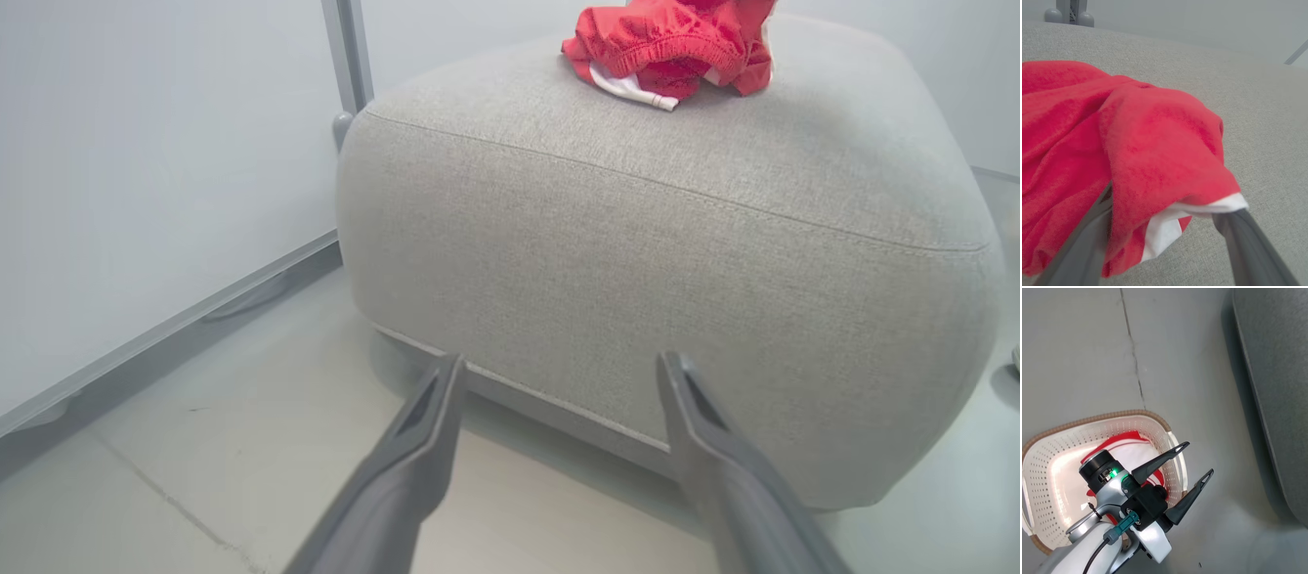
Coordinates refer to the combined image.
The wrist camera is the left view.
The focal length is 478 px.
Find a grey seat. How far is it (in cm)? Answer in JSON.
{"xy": [678, 255], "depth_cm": 32.0}
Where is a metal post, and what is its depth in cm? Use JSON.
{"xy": [344, 38], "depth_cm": 65.8}
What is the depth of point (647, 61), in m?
0.347
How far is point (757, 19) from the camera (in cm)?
35.2
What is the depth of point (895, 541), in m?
0.480
